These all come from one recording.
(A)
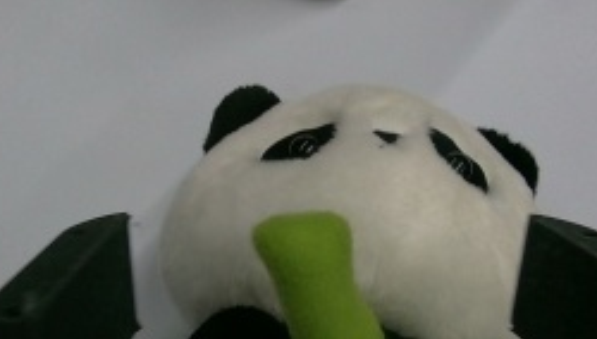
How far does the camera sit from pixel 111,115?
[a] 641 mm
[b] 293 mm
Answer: b
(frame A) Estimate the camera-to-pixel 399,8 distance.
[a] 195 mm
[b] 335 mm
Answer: b
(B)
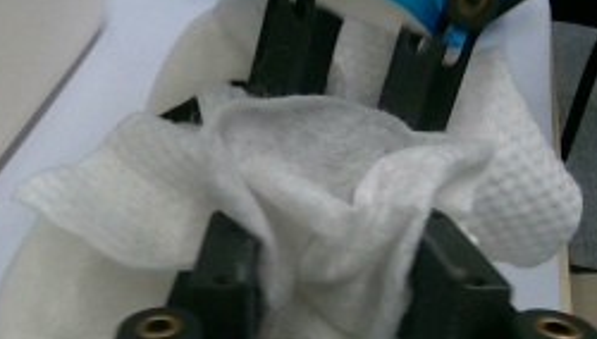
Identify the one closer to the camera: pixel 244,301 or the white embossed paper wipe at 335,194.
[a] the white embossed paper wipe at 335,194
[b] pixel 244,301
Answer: b
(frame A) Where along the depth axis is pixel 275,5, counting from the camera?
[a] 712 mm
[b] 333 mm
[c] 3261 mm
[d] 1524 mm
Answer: b
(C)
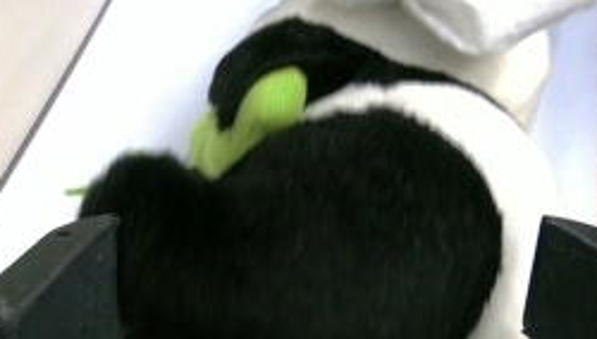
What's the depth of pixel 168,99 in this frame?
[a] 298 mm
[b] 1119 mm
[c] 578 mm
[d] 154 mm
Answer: a
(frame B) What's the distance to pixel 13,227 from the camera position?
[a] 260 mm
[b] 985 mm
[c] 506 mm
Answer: a
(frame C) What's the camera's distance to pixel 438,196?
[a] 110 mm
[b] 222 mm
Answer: a
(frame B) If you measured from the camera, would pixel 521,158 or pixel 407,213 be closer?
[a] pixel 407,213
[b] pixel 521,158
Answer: a
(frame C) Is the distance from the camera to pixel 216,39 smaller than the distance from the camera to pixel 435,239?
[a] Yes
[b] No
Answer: b
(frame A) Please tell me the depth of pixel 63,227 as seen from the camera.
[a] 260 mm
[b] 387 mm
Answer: a
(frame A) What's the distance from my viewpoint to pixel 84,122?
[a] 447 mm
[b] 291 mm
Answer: b
